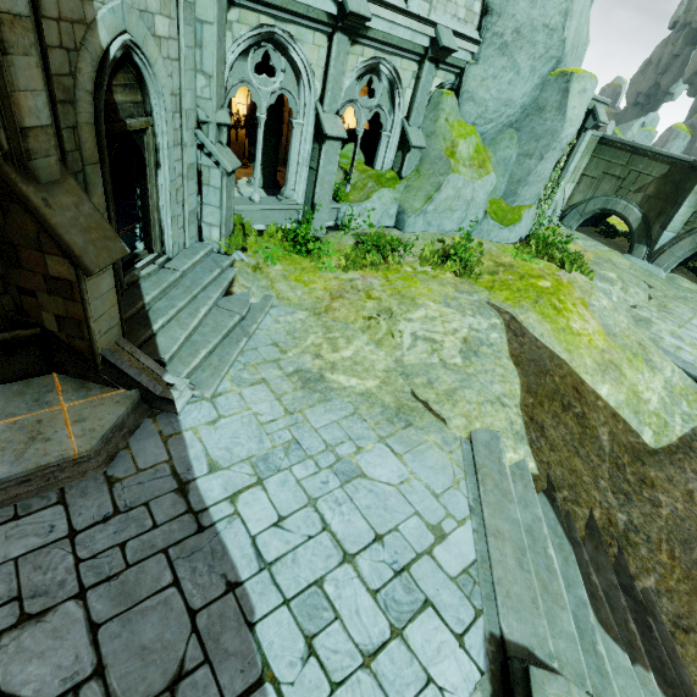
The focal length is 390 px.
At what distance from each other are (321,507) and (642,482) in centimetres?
733

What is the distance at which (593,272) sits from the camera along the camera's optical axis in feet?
45.3

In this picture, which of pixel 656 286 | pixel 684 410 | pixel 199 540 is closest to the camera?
pixel 199 540

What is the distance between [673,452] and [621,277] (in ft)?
29.0

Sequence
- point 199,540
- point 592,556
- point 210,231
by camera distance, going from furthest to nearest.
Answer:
point 210,231 → point 592,556 → point 199,540

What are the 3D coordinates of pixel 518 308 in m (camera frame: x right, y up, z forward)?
(4.50, 1.08, 10.20)

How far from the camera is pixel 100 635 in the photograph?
4.05 m

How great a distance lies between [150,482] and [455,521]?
14.3 ft

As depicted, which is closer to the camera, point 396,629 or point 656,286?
point 396,629

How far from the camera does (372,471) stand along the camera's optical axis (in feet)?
20.5

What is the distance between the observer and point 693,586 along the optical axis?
22.9 ft

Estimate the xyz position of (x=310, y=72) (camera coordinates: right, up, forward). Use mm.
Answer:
(-922, 6791, 9397)

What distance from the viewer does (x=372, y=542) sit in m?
5.36

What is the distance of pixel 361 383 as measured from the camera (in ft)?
25.7

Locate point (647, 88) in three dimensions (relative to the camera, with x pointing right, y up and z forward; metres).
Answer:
(41.50, 36.09, 52.08)

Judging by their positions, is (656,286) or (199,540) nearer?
(199,540)

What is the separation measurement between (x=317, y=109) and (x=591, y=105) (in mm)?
14019

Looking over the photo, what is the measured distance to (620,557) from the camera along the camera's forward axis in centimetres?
680

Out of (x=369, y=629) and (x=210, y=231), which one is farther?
(x=210, y=231)

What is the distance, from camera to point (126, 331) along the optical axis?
6859 millimetres

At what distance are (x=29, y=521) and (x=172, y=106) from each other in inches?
280

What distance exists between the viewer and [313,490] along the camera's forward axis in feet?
19.0

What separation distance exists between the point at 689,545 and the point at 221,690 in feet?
28.6
